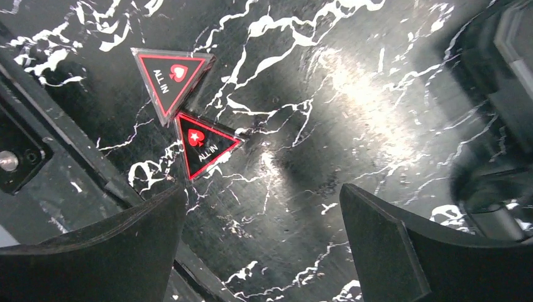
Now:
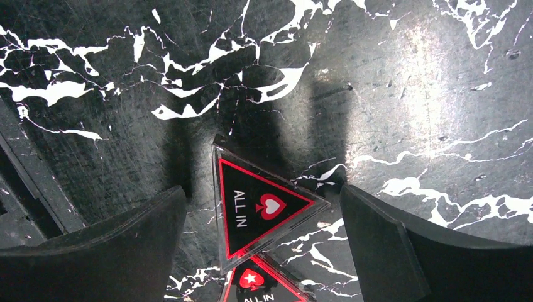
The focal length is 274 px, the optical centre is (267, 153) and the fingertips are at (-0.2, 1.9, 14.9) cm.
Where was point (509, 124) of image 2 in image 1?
out of view
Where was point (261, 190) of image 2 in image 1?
[169, 64]
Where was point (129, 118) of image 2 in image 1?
[91, 58]
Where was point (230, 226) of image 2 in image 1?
[159, 94]
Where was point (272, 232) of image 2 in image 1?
[186, 89]
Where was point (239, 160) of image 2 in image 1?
[151, 52]
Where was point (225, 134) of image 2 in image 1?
[140, 42]
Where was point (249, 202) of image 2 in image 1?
[165, 74]
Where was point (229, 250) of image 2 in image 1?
[163, 110]
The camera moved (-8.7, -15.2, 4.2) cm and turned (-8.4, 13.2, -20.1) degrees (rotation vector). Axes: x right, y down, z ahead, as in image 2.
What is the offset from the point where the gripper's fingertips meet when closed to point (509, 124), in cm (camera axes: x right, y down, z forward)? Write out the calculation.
In image 1: out of view, so can't triangulate
Depth ≈ 14.1 cm
Right of the camera ≈ 12.7 cm
Down from the camera ≈ -1.5 cm
From the fingertips = (right, down, depth) − fingertips = (12.7, -1.5, 14.1) − (-0.2, 1.9, 14.9) = (12.9, -3.4, -0.8) cm
Is that point where the fingertips would close? no
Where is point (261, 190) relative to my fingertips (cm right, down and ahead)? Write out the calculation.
In image 1: (169, 64)
Lens distortion: small
With the camera's turn undone = (169, 64) rotated by (8.4, -13.2, 20.1) degrees = (134, -42)
Parallax in y = -42 − 190 = -232 px
Pixels from centre = -42 − 153 = -195 px
Depth = (focal length × move down − pixels from centre × move ahead) / parallax = (274 × (-15.2) − (-195) × 4.2) / (-232) = (-4164.8 − (-819)) / (-232) = -3345.8 / (-232) = 14.4 cm
Right of the camera = (x − centre x) × depth / focal length = (261 − 267) × 14.4 / 274 = -0.3 cm
Down from the camera = (y − centre y) × depth / focal length = (190 − 153) × 14.4 / 274 = 1.9 cm
From the fingertips = (right, down, depth) − fingertips = (-0.3, 1.9, 14.4) − (-0.2, 1.9, 14.9) = (-0.1, 0.0, -0.5) cm
Is that point where the fingertips would close? yes
